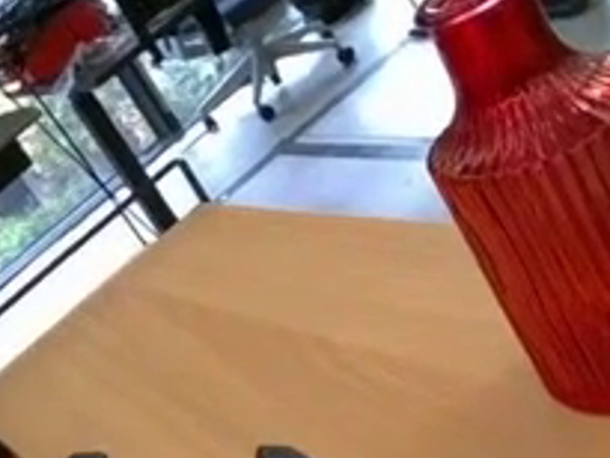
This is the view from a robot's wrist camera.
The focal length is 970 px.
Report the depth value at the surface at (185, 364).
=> Approx. 45.0 cm.
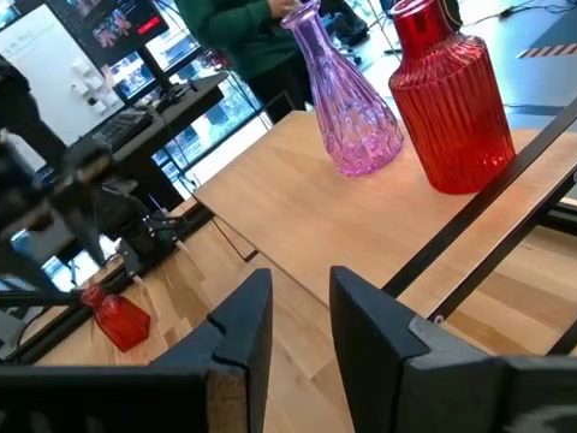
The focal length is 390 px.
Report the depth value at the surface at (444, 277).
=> Approx. 23.4 cm.
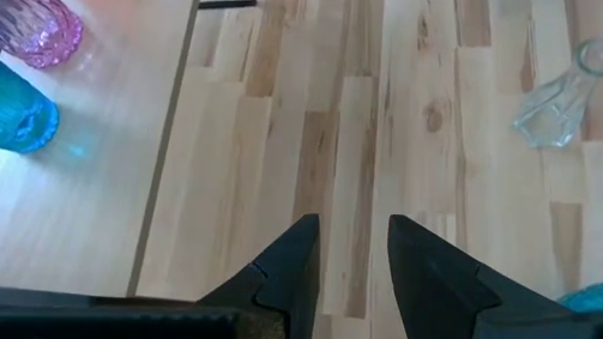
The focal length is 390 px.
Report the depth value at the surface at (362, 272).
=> Approx. 40.4 cm.
